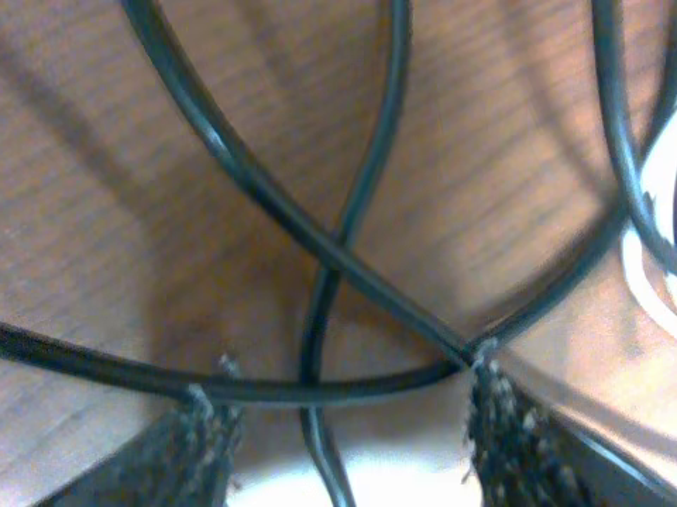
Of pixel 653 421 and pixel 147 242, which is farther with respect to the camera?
pixel 653 421

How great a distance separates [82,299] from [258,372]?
3.9 centimetres

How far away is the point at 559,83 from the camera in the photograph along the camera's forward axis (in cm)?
10.9

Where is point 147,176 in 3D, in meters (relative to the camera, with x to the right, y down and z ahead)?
(-0.040, -0.016, 0.095)

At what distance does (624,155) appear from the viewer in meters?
0.110

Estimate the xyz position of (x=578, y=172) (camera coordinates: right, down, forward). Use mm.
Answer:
(59, -20, 110)

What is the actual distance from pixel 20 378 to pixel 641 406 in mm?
143

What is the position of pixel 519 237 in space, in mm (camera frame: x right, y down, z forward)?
(43, -4, 108)

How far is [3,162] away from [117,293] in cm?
3.4

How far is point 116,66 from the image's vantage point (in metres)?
0.093

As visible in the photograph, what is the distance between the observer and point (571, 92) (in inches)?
4.32

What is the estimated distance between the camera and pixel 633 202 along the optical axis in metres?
0.110

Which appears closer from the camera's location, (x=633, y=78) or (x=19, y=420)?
(x=19, y=420)

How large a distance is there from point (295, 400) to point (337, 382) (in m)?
0.010

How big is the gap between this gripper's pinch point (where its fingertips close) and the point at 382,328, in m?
0.021

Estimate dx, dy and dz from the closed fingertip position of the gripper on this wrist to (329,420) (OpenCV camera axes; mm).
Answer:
(-3, 3, 7)

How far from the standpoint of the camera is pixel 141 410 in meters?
0.096

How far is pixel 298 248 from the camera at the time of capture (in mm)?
100

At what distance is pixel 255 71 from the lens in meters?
0.098

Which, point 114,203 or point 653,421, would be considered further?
point 653,421

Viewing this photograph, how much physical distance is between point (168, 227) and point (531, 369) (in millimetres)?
89

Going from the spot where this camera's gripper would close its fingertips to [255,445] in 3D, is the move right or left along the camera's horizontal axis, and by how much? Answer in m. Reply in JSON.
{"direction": "left", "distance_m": 0.019}

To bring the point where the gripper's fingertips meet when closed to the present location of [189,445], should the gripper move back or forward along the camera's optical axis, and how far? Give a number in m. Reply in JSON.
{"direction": "back", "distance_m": 0.024}

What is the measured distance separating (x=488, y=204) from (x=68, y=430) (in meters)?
0.103

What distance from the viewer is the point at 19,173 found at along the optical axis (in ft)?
0.298
